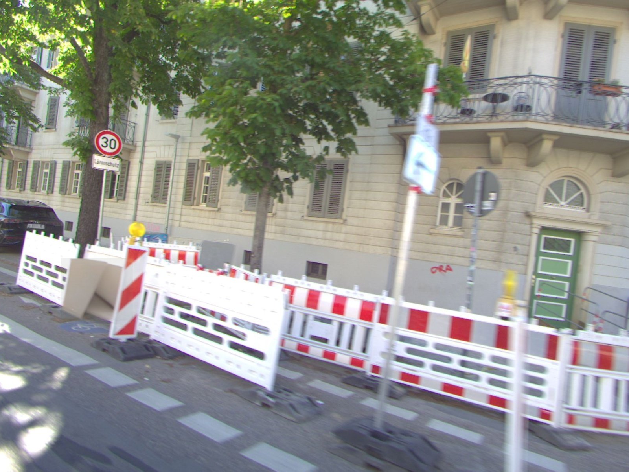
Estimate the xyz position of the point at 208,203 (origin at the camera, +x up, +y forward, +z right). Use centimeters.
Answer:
(111, 1423, -382)

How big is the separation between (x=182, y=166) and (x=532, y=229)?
12.2 metres

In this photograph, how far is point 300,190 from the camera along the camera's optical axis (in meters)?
12.0

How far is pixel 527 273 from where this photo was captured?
8875 mm

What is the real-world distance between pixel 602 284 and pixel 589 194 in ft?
6.78

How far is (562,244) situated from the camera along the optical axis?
906 cm

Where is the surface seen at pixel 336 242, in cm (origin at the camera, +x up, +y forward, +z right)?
(-19, 1117, 65)

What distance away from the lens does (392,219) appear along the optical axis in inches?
404

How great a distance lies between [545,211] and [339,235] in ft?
17.1

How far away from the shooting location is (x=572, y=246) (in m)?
9.08

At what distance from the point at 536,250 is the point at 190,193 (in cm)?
1160

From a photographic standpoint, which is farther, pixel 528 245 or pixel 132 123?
pixel 132 123

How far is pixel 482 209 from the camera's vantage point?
16.2ft

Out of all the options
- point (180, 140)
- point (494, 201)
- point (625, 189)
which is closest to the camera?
point (494, 201)

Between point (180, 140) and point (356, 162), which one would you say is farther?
point (180, 140)

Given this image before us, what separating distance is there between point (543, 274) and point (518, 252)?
2.93ft

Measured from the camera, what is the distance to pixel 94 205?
10.7 m

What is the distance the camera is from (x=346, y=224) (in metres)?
11.1

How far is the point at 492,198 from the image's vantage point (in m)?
4.89

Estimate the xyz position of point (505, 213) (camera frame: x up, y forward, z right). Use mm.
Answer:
(509, 8966, 4517)

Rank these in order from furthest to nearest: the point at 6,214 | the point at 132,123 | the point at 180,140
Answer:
the point at 132,123
the point at 180,140
the point at 6,214

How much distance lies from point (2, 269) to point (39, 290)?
4155 mm
